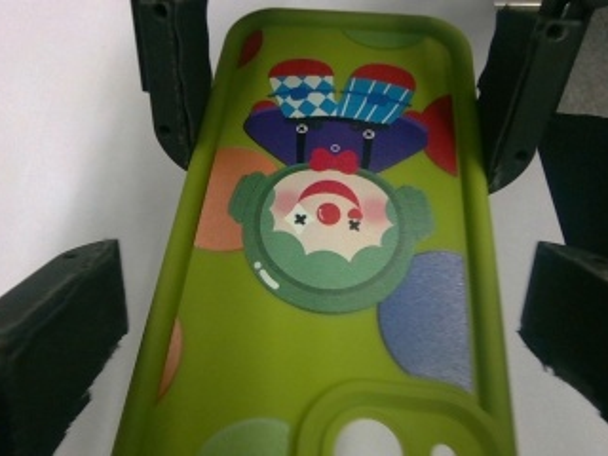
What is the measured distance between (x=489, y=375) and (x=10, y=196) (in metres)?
0.242

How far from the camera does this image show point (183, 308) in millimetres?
80

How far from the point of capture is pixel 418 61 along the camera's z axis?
12.0cm

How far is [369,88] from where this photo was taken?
0.108 meters

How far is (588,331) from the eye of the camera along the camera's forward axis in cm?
7.8

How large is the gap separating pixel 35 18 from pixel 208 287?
297 mm

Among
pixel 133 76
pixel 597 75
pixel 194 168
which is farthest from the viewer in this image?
pixel 597 75

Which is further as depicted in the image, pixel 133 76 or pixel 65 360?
pixel 133 76

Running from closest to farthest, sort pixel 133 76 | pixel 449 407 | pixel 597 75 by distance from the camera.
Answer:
pixel 449 407
pixel 133 76
pixel 597 75

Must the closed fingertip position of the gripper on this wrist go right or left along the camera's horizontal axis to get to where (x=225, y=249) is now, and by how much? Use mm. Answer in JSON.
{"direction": "left", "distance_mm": 22}

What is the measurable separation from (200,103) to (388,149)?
47mm

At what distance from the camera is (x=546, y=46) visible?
0.078 m

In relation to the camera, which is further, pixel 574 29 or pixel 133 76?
pixel 133 76

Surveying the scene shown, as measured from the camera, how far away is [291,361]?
75 millimetres

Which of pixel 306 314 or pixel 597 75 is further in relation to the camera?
pixel 597 75

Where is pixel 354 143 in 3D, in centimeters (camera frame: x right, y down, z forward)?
(1.2, -2.0, 9.8)

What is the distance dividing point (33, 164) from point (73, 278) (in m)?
0.187

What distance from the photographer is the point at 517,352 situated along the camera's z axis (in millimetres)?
192

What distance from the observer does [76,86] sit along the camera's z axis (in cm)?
25.0

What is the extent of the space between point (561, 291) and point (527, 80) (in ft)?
0.137

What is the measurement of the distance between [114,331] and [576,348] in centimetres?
9.5

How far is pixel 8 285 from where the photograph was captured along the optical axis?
0.194 metres

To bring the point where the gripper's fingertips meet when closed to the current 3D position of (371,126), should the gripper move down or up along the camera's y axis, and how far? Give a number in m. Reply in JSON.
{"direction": "up", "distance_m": 0.032}

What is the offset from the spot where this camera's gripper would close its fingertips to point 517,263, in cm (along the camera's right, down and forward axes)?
(10.2, 1.0, 9.6)

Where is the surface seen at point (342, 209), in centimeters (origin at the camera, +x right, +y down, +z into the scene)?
(0.8, -0.4, 9.0)

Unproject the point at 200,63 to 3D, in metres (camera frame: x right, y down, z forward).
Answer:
(-0.024, -0.038, 0.095)

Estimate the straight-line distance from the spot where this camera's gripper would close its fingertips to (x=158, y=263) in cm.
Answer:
11.7
